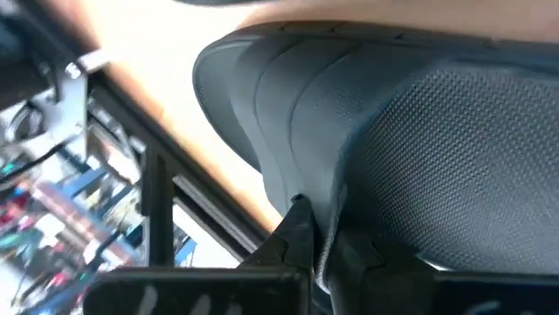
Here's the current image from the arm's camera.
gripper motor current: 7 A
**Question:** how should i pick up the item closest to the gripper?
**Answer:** pinch it gently by the flexible edge of its strap and lift slowly so it doesn't slip.

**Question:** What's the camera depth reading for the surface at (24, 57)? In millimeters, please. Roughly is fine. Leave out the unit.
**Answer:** 214

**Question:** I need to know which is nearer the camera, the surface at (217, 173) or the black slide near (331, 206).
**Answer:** black slide near (331, 206)

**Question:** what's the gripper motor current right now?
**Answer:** the gripper motor current is 7 A.

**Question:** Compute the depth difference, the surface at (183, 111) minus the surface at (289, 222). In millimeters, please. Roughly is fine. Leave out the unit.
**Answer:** 145

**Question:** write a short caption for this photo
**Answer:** a close-up of a dark slide sandal on a light wooden surface, with colorful clutter blurred below.

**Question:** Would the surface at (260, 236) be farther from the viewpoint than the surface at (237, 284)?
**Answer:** Yes

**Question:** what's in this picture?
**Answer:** a dark rubbery slide with a textured footbed lies on a light wood-toned surface with a black gripper in front of it, and a blurry jumble of colorful things is off to the left.

